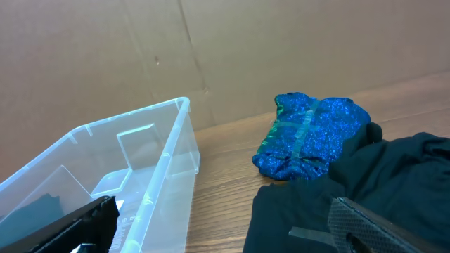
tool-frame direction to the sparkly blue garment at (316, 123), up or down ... down
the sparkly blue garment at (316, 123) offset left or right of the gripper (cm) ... 16.5 to the right
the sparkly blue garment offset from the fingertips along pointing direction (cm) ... 30.0
